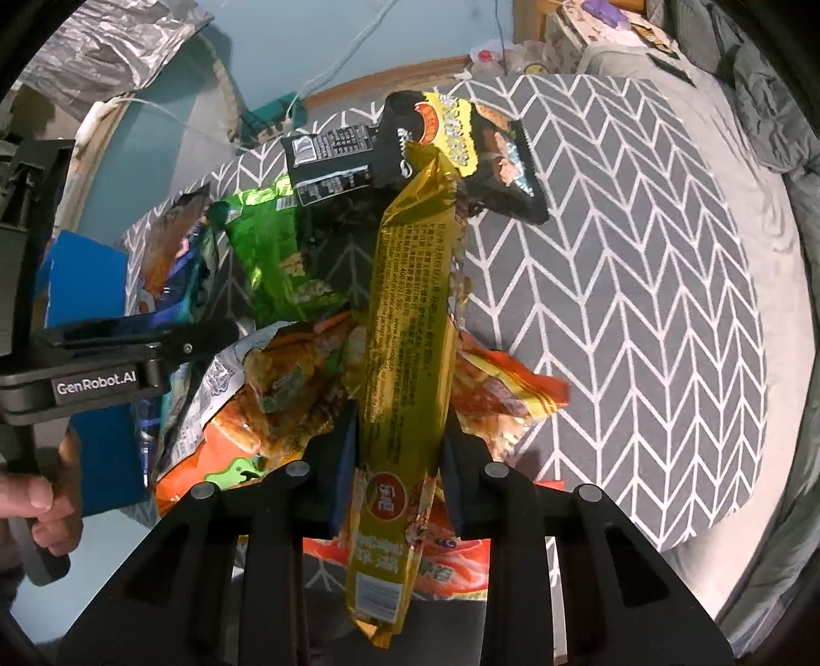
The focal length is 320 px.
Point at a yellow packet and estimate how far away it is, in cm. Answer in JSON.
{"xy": [416, 283], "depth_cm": 10.0}
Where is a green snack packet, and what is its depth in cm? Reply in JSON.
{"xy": [260, 221], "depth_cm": 16.6}
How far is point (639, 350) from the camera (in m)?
0.151
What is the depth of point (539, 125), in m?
0.181
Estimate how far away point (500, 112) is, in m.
0.189
